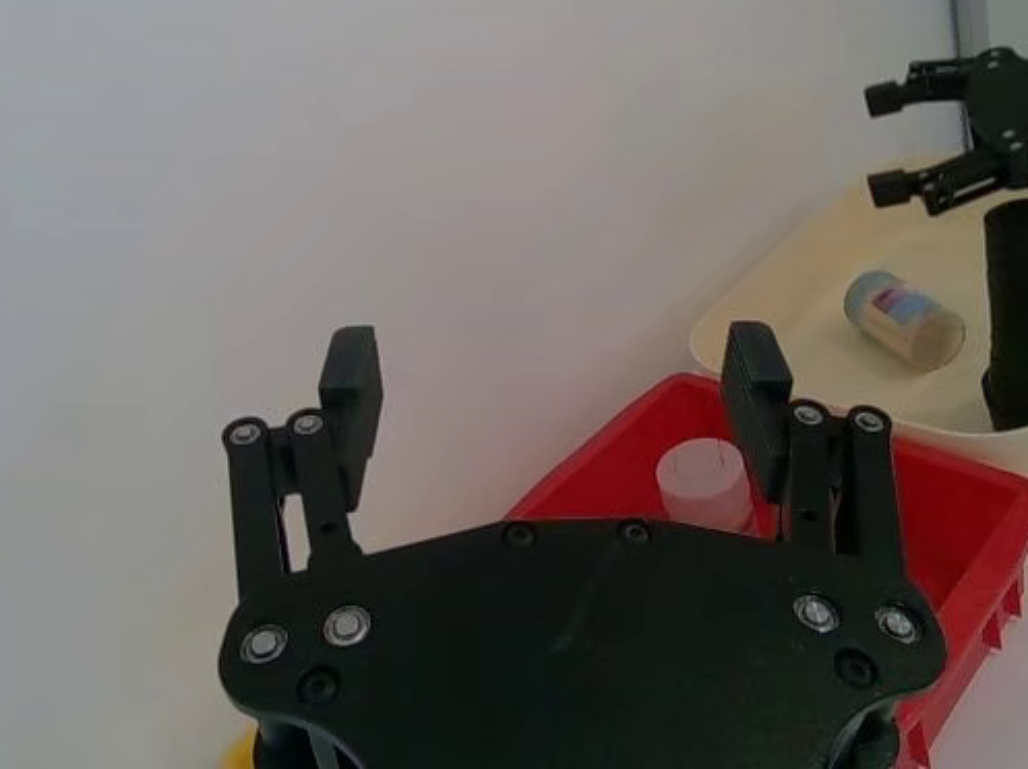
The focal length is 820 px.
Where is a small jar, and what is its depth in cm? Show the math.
Location: (906, 317)
Opposite edges: (848, 286), (954, 355)
Size in the image = sqrt((954 - 848)^2 + (355 - 286)^2) = 126 px
Physical size ≈ 9.2 cm
Depth = focal length * physical size / size in the image = 820 * 9.2 / 126 = 59.9 cm
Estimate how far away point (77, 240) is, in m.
0.39
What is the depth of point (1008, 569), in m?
0.36
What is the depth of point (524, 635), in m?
0.10
